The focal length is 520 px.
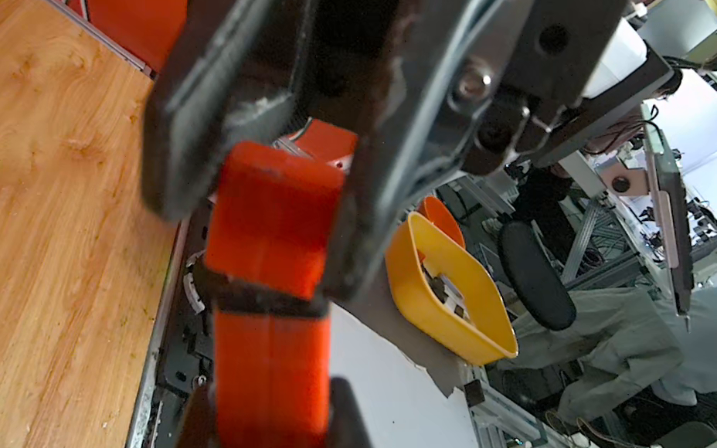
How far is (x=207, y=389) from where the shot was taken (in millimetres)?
94

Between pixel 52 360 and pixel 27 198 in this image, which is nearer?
pixel 52 360

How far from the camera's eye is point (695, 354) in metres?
2.401

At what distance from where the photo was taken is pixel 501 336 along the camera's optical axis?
90.7 cm

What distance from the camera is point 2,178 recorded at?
388mm

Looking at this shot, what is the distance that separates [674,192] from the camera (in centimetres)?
63.3

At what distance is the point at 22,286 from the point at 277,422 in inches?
14.54

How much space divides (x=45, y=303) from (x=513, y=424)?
0.709 meters

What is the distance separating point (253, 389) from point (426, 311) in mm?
709

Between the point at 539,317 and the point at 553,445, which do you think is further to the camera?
the point at 539,317

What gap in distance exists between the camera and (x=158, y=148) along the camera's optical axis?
0.070 m

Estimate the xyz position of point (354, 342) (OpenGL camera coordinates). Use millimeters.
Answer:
(-11, -128, -678)

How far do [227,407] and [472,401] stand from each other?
79.7cm

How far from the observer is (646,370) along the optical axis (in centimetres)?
239.2

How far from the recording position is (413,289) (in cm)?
77.4

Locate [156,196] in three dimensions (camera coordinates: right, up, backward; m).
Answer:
(-0.030, 0.004, -0.073)

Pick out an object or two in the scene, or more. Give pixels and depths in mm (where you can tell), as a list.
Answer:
- orange usb drive (273,436): 88 mm
- matching orange cover (276,228)

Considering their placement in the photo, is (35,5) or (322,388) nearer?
(322,388)
